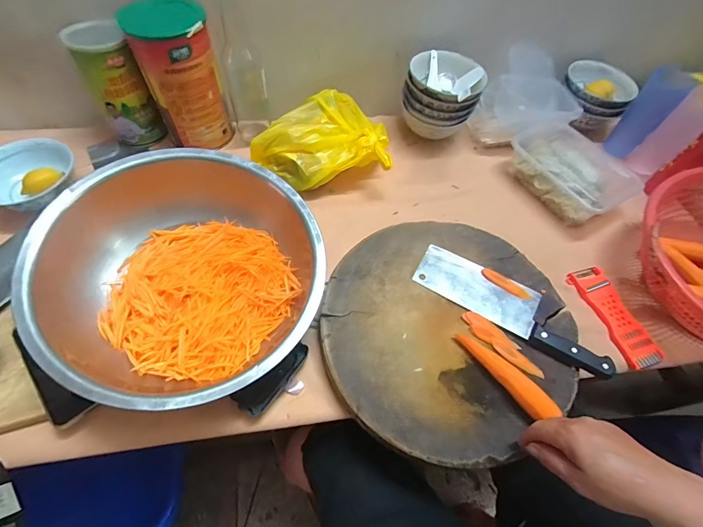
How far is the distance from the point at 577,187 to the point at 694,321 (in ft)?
0.883

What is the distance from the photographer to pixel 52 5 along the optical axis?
60.7 cm

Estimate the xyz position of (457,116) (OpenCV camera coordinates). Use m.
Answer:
(0.206, -0.287, 0.703)

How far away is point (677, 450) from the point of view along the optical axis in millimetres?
778

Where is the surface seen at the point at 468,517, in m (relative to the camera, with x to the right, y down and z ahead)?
(0.310, 0.672, 0.951)

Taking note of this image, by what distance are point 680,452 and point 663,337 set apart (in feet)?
1.356

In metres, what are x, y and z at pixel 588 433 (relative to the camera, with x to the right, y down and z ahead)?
(0.234, 0.167, 0.355)

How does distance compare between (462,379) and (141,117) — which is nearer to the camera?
(462,379)

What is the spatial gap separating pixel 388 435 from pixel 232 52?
634 millimetres

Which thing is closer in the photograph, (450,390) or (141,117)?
(450,390)

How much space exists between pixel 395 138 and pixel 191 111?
40.9 centimetres

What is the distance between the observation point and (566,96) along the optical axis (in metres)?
0.774

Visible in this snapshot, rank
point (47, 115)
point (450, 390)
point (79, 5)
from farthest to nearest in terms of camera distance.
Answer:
point (47, 115)
point (79, 5)
point (450, 390)

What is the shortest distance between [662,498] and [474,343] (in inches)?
8.82

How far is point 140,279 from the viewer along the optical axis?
19.35 inches

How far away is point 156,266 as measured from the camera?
504 millimetres

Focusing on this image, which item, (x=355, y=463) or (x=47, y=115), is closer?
(x=355, y=463)

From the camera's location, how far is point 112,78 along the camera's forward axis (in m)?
0.605

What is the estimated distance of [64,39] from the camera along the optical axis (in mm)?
574

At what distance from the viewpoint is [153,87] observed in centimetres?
61.3

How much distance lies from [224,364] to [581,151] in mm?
760

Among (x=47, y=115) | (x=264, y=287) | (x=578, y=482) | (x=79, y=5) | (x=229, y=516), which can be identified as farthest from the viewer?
(x=229, y=516)

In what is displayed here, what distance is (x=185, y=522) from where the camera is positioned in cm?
95.9
